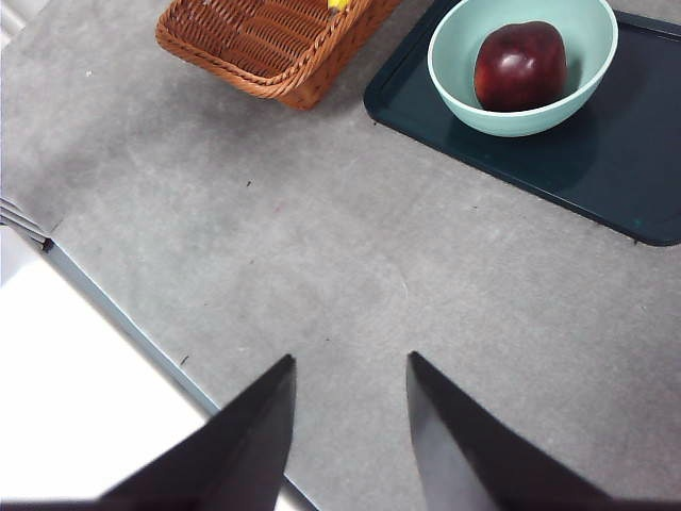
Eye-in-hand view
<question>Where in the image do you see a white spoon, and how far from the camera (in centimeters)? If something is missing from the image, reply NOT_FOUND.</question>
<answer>NOT_FOUND</answer>
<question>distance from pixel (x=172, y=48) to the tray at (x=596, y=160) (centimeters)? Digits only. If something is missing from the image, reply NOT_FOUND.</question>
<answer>36.7</answer>
